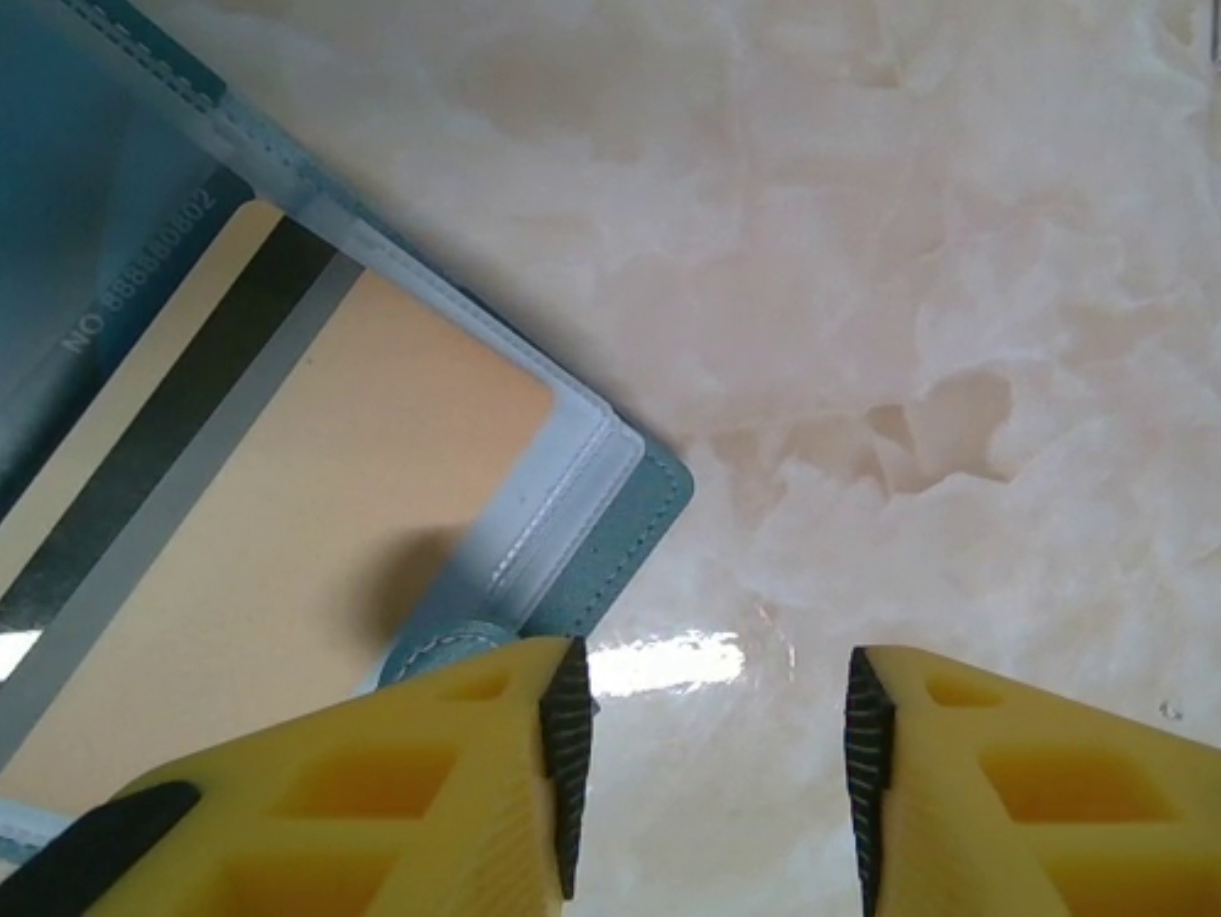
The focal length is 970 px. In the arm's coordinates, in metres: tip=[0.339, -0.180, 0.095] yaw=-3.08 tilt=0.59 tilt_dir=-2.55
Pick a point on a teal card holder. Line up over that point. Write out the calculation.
Teal card holder: at (116, 109)
Where the gripper would land: (503, 489)
Offset right in the picture ≈ -0.049 m
Offset up in the picture ≈ 0.057 m
Picture right, in the arm's axes = (cos(yaw), sin(yaw)) = (cos(-3.08), sin(-3.08)) = (-0.998, -0.062)
Picture up, in the arm's axes = (-sin(yaw), cos(yaw)) = (0.062, -0.998)
Move = offset right × picture right + offset up × picture up = -0.049 × (-0.998, -0.062) + 0.057 × (0.062, -0.998) = (0.052, -0.054) m
New position = tip + move = (0.339, -0.180) + (0.052, -0.054) = (0.391, -0.234) m
Distance to move = √(0.052² + (-0.054)²) = 0.075 m
Already lined up (within 0.02 m)? 0.075 ≥ 0.02, so no
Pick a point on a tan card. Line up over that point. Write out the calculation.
Tan card: at (312, 503)
Where the gripper would land: (503, 489)
Offset right in the picture ≈ -0.028 m
Offset up in the picture ≈ 0.002 m
Picture right, in the arm's axes = (cos(yaw), sin(yaw)) = (cos(-3.08), sin(-3.08)) = (-0.998, -0.062)
Picture up, in the arm's axes = (-sin(yaw), cos(yaw)) = (0.062, -0.998)
Move = offset right × picture right + offset up × picture up = -0.028 × (-0.998, -0.062) + 0.002 × (0.062, -0.998) = (0.028, 0.000) m
New position = tip + move = (0.339, -0.180) + (0.028, 0.000) = (0.367, -0.180) m
Distance to move = √(0.028² + 0.000²) = 0.028 m
Already lined up (within 0.02 m)? 0.028 ≥ 0.02, so no
